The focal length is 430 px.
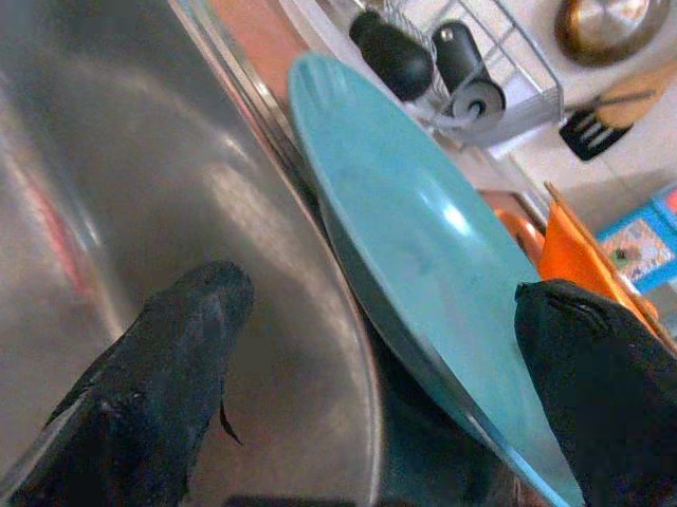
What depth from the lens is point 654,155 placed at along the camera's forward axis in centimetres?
63.8

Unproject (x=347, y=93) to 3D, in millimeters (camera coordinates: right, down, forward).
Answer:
(3, -77, 203)

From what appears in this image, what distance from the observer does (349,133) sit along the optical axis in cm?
21.2

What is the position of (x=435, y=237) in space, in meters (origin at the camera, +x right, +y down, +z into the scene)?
(0.055, -0.011, 0.252)

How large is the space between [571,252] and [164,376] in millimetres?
354

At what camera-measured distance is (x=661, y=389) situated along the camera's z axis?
62 mm

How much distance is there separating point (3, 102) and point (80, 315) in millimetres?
145

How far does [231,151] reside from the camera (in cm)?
20.5

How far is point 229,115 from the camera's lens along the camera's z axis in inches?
8.11

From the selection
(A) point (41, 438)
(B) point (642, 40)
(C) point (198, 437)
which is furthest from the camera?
(B) point (642, 40)

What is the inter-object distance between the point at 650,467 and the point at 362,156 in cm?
18.3

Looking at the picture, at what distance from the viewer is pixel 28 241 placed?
24.9cm

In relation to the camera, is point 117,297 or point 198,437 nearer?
point 198,437

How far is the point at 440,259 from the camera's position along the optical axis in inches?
9.57

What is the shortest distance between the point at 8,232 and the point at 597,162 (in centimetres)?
76.2

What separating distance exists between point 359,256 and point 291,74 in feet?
0.280

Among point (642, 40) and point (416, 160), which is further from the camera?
point (642, 40)

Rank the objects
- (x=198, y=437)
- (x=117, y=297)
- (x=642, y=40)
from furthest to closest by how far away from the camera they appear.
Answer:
(x=642, y=40) → (x=117, y=297) → (x=198, y=437)

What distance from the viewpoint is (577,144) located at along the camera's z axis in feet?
2.279

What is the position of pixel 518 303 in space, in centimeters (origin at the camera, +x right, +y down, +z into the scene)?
(4.1, 1.1, 10.0)

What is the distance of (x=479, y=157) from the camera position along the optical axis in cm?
55.7

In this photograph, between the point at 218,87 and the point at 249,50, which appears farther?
the point at 249,50
